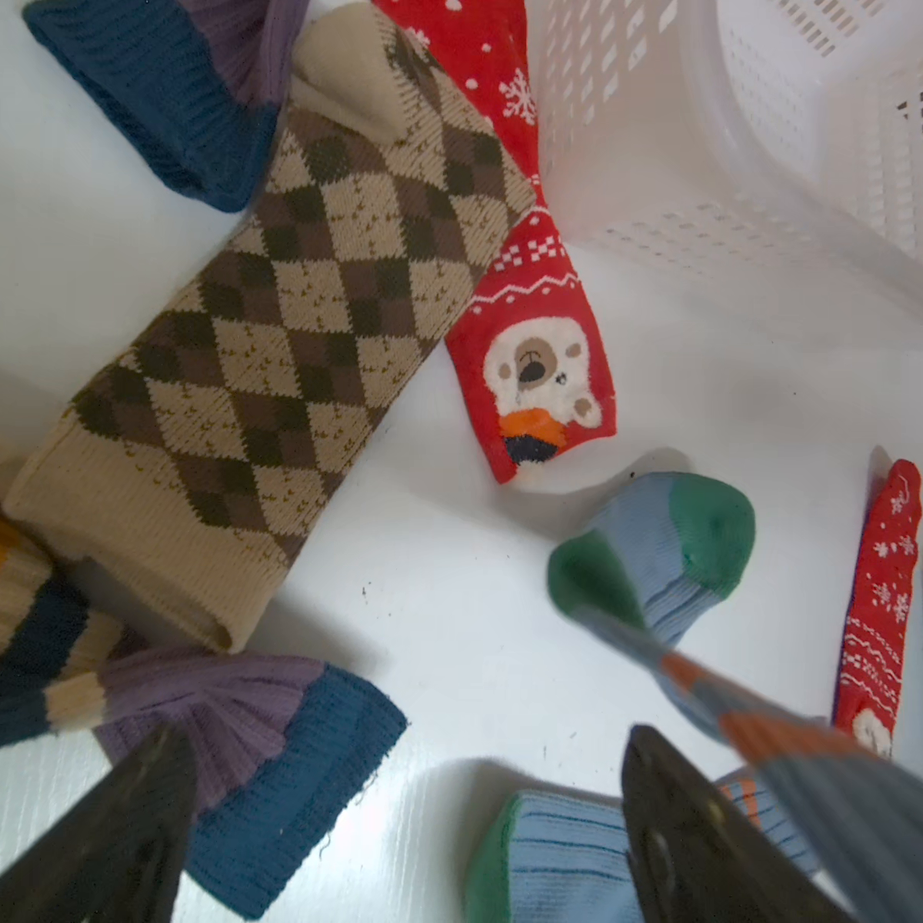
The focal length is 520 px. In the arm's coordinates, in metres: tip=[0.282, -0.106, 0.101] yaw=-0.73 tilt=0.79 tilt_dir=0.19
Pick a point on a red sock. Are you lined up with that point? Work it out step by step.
Red sock: pixel (524, 344)
Where the gripper would land, going straight down: (296, 673)
Error right in the image ≈ 0.106 m
Error up in the image ≈ 0.114 m
Image right, in the arm's axes = (cos(yaw), sin(yaw)) = (cos(-0.73), sin(-0.73)) = (0.745, -0.667)
Image up, in the arm's axes = (-sin(yaw), cos(yaw)) = (0.667, 0.745)
Move = error right × image right + error up × image up = 0.106 × (0.745, -0.667) + 0.114 × (0.667, 0.745) = (0.155, 0.014) m
Goal = tip + move = (0.282, -0.106) + (0.155, 0.014) = (0.437, -0.092) m
Distance to move = √(0.155² + 0.014²) = 0.156 m
Lined up (within 0.02 m)? 0.156 ≥ 0.02, so no
